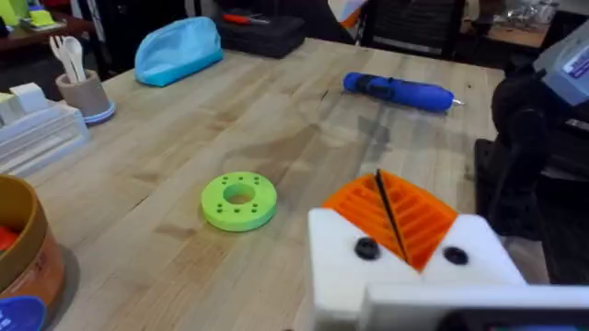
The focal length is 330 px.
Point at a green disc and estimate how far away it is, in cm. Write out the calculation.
Position in the image: (237, 199)
Opposite edges: (202, 201), (275, 201)
Span in pixels = 275 - 202 = 73 px
Real span ≈ 8.4 cm
Depth = focal length × real span / span in pixels = 330 × 8.4 / 73 = 38.0 cm
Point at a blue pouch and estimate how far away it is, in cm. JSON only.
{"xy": [179, 50], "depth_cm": 68.5}
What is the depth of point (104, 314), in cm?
29.3
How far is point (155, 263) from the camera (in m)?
0.337
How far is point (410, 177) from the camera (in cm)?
46.6
